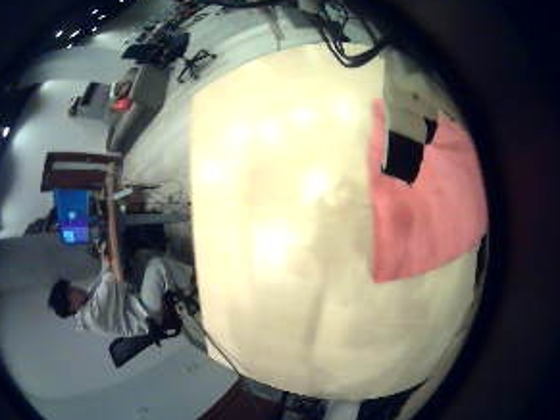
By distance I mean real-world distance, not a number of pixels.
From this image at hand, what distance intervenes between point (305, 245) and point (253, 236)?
85mm

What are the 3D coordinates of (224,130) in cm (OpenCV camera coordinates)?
(-10.1, -16.6, 26.1)

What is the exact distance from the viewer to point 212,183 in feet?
0.867

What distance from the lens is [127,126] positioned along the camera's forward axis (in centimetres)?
147.9

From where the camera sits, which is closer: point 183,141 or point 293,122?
point 293,122

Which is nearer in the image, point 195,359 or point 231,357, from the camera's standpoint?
point 231,357

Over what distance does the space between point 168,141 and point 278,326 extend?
7.310ft

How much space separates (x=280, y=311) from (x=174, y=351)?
6.957ft

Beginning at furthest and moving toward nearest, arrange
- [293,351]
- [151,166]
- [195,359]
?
[151,166] → [195,359] → [293,351]

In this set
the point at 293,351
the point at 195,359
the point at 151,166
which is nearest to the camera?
the point at 293,351

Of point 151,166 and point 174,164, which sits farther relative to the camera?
point 151,166

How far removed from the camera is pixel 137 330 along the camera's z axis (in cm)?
42.7

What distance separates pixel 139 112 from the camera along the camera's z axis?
1399mm

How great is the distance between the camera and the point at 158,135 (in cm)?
157.0

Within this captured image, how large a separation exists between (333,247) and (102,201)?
4.649 ft

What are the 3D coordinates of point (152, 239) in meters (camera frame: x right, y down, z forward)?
(-1.496, 0.328, 1.248)

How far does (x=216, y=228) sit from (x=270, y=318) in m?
0.200

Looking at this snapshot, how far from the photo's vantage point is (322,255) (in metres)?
0.203

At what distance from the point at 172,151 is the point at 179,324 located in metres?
1.954

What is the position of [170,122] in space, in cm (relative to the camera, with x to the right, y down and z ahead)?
(-139.2, -132.6, 147.6)

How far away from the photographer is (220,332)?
24.7 cm

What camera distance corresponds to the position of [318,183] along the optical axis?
209 millimetres

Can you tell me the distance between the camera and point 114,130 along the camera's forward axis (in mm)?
1693
